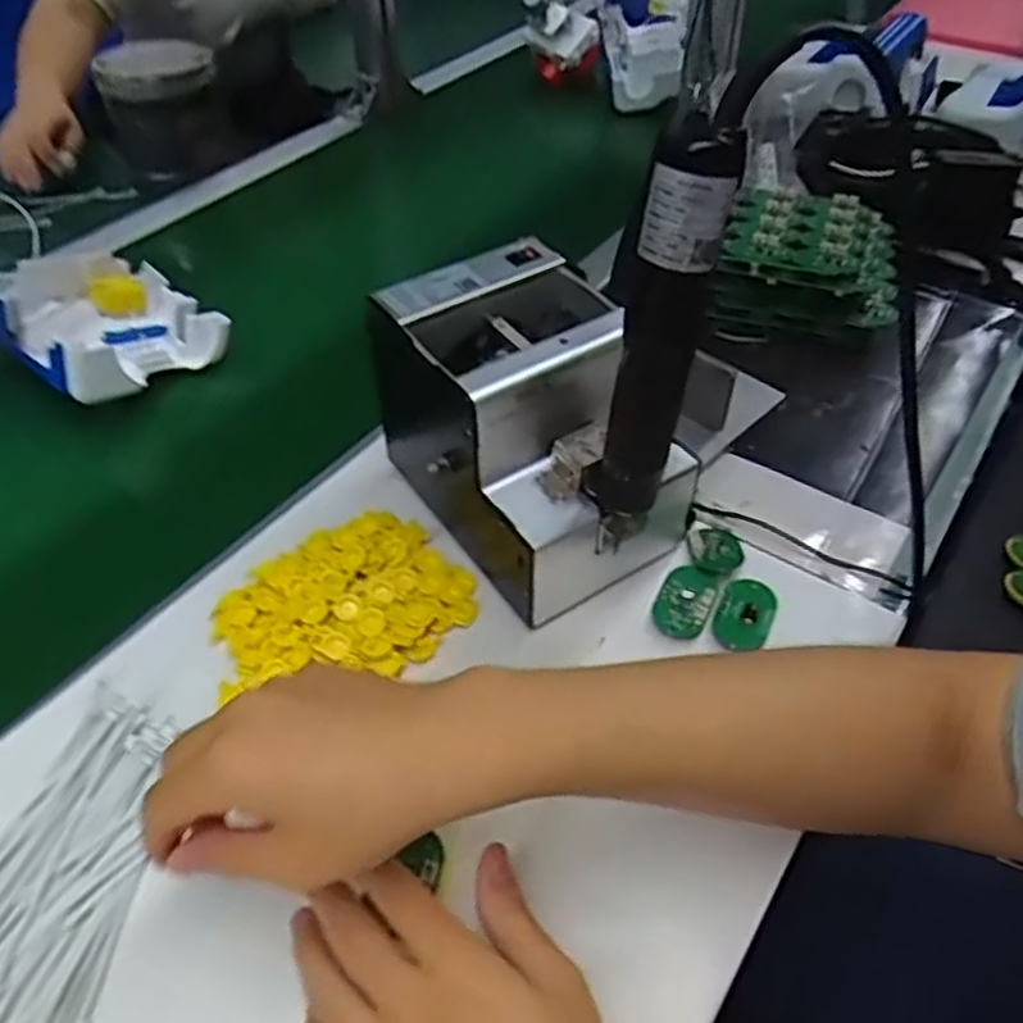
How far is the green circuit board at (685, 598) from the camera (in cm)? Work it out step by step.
Opposite edges: (700, 569), (666, 636)
Actual size across the view: about 4.7 cm
Size in pixels = sqrt((700 - 666)^2 + (636 - 569)^2) = 75 px
Focal length: about 850 px
Depth = focal length * actual size / size in pixels = 850 * 4.7 / 75 = 53.3 cm
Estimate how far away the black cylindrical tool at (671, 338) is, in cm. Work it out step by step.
Opposite edges: (709, 118), (605, 513)
Actual size across the view: about 19.7 cm
Size in pixels = sqrt((709 - 605)^2 + (513 - 118)^2) = 408 px
Depth = focal length * actual size / size in pixels = 850 * 19.7 / 408 = 41.0 cm
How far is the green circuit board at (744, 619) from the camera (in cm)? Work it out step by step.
Opposite edges: (743, 578), (743, 652)
Actual size across the view: about 4.5 cm
Size in pixels = 652 - 578 = 74 px
Depth = focal length * actual size / size in pixels = 850 * 4.5 / 74 = 51.7 cm
